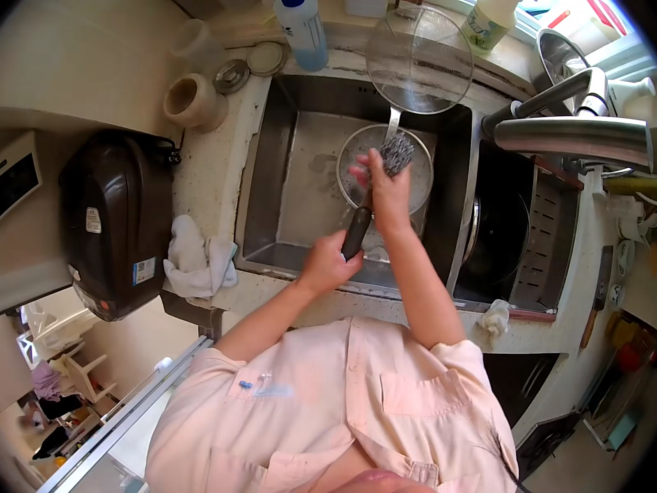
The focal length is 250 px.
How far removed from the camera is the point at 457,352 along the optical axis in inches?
10.99

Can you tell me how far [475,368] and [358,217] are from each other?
0.268 meters

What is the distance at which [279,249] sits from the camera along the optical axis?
27.46 inches

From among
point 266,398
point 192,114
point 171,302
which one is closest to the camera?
point 266,398

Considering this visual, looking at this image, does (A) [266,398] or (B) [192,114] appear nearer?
(A) [266,398]

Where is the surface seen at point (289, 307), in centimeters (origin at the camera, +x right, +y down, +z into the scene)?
(-5.8, 9.1, 36.5)

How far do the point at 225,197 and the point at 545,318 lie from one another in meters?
0.809

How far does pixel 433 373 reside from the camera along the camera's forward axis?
266 millimetres

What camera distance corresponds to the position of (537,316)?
0.442 metres

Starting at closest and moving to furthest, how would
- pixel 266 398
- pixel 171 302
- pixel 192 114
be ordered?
pixel 266 398 < pixel 192 114 < pixel 171 302

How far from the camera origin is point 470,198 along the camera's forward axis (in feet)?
1.386

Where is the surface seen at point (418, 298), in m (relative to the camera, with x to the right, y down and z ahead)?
(0.122, 0.069, 0.321)

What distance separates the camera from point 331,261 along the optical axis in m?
0.360

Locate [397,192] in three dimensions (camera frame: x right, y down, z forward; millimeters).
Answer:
(92, -71, 318)

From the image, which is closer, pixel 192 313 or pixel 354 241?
pixel 354 241

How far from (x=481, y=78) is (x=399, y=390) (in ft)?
1.813

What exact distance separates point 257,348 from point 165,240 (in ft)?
0.922

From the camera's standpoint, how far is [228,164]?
446 millimetres

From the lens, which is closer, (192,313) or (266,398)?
(266,398)

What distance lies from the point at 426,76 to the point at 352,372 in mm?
523

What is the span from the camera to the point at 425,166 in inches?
21.76

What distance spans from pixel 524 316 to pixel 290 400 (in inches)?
21.47

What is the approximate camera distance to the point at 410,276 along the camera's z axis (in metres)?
0.322
